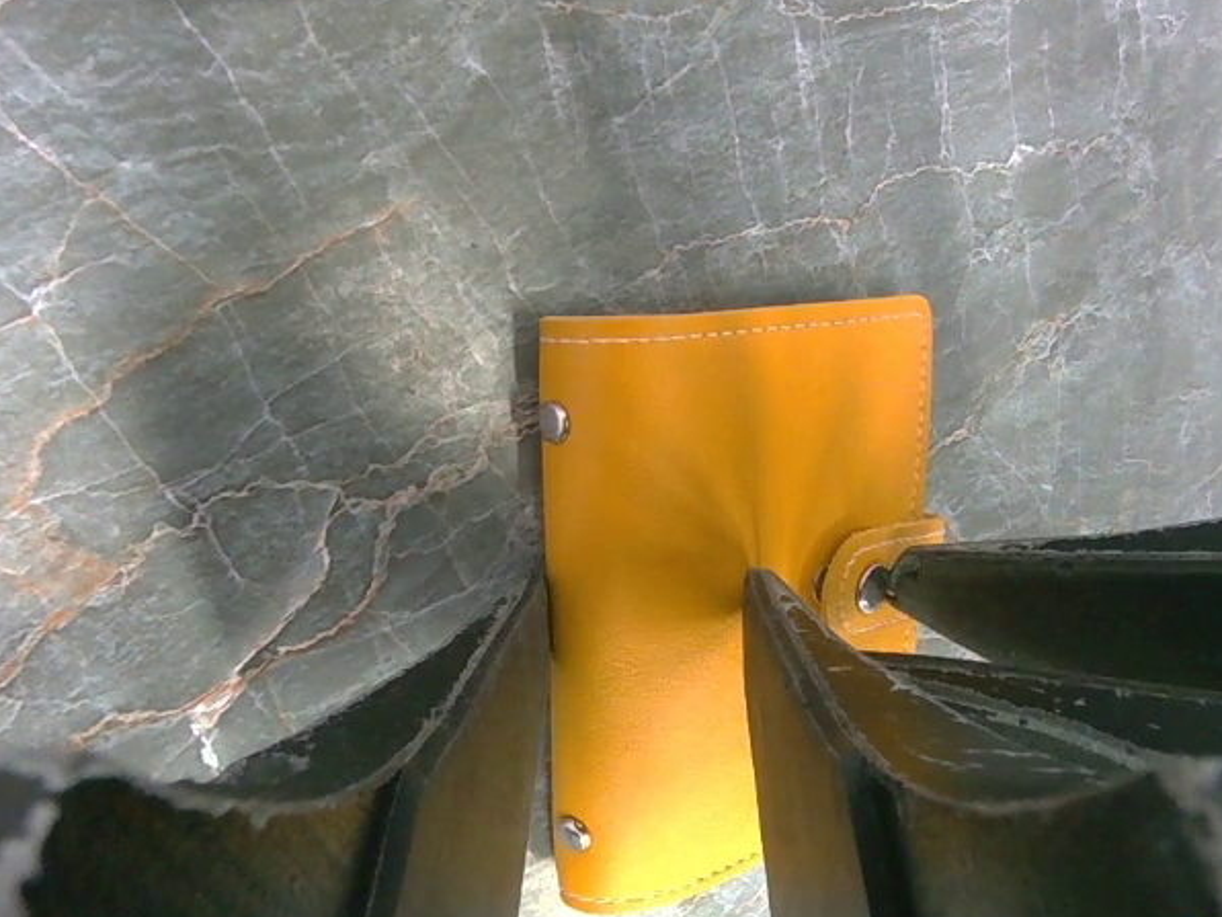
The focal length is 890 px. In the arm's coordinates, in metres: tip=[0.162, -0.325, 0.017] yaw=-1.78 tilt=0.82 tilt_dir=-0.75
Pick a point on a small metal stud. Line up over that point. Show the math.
Small metal stud: pixel (575, 833)
Where the gripper would land: (640, 593)
Gap right in the image: about -0.010 m
Gap up in the image: about -0.045 m
Image right, in the arm's axes = (cos(yaw), sin(yaw)) = (cos(-1.78), sin(-1.78)) = (-0.208, -0.978)
Image up, in the arm's axes = (-sin(yaw), cos(yaw)) = (0.978, -0.208)
Move = gap right * image right + gap up * image up = -0.010 * (-0.208, -0.978) + (-0.045) * (0.978, -0.208) = (-0.042, 0.019) m
New position = tip + move = (0.162, -0.325) + (-0.042, 0.019) = (0.120, -0.306) m
Length of the move = sqrt((-0.042)^2 + 0.019^2) = 0.046 m
Lined up before the move (within 0.02 m)? 0.046 >= 0.02, so no
